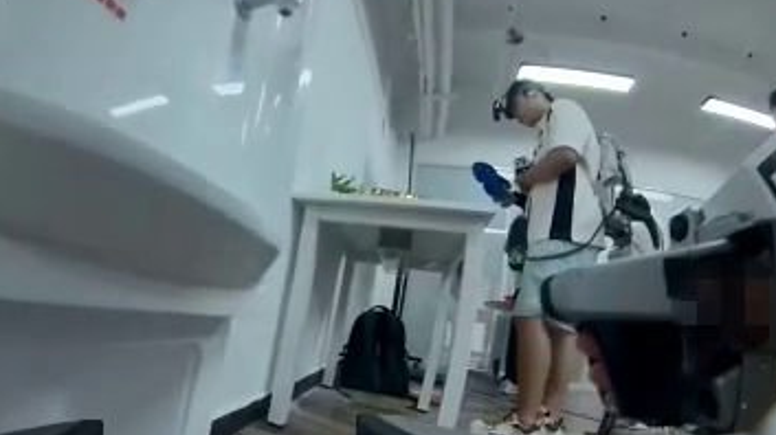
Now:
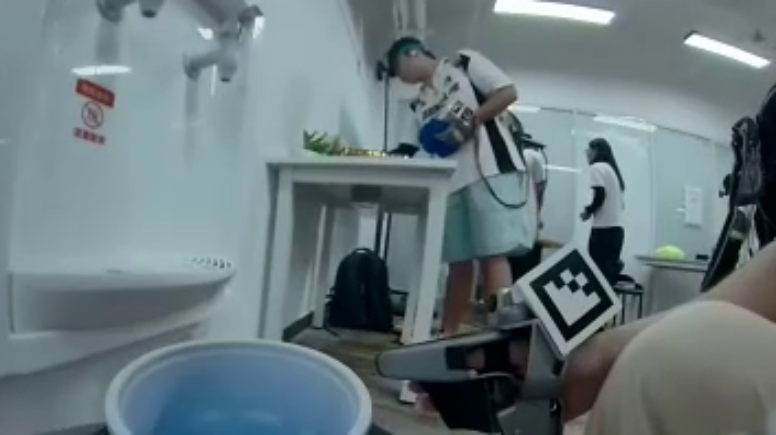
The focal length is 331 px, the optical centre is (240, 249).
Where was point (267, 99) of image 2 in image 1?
[297, 133]
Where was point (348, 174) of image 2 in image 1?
[380, 215]
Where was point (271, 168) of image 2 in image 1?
[296, 203]
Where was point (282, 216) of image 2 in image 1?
[304, 255]
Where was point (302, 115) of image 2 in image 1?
[329, 158]
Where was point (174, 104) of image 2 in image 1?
[219, 30]
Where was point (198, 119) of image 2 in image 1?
[245, 59]
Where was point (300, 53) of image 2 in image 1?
[331, 97]
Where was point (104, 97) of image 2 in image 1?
out of view
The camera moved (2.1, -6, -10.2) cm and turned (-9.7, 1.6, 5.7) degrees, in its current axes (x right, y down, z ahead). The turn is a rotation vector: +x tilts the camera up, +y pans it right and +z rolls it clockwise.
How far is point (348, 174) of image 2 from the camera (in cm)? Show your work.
Same point in image 1: (380, 215)
Lens distortion: small
Without the rotation = (380, 215) rotated by (9.7, -1.6, -5.7) degrees = (367, 144)
Parallax in y = 144 - 174 = -30 px
Pixels from centre = 144 - 249 = -105 px
Depth = (focal length * move down - pixels from centre * move ahead) / parallax = (331 * (-6) - (-105) * (-10.2)) / (-30) = (-1986 - 1071) / (-30) = -3057 / (-30) = 101.9 cm
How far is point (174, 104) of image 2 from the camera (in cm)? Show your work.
Same point in image 1: (219, 30)
Lens distortion: too large to triangulate
Depth: about 29.5 cm
